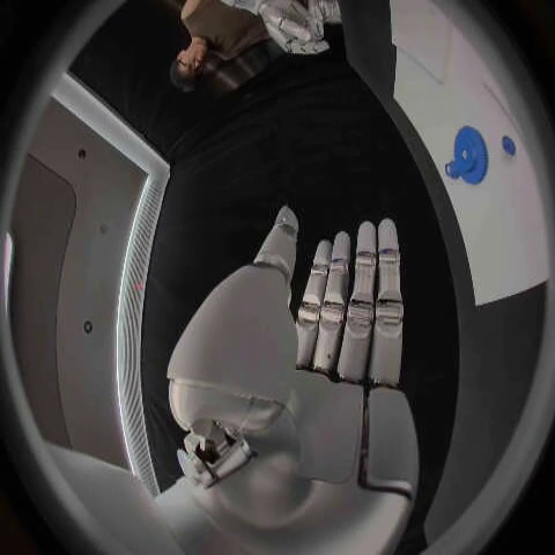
The range from the camera to pixel [409, 275] is 43.5 centimeters.
Between pixel [304, 190] and pixel [308, 103], the object deeper in the scene is pixel [308, 103].
Measured from the camera, pixel [241, 115] is 105.6 centimeters away.
From the lens, pixel [146, 212] is about 118.6 centimeters away.
The Euclidean distance from pixel [251, 124] to pixel [368, 191] measures 95.0 centimeters.
